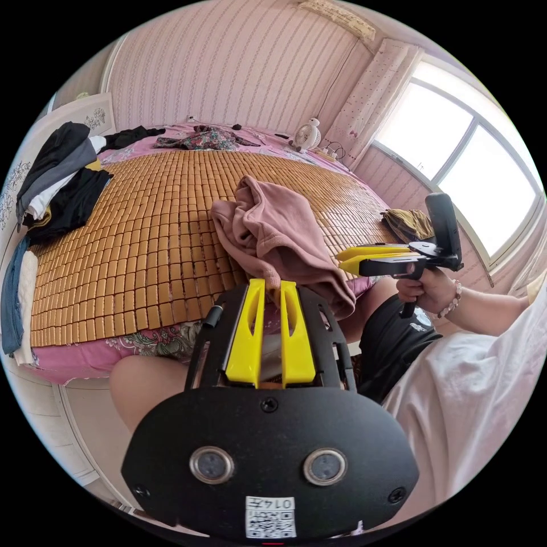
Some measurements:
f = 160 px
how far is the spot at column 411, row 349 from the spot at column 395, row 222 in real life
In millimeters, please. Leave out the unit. 710
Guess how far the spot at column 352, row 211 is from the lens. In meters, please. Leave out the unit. 0.698
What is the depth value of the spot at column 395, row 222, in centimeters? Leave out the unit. 67.7
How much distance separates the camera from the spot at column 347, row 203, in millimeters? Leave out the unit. 739
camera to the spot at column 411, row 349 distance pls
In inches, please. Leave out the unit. 9.7
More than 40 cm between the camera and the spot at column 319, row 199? yes
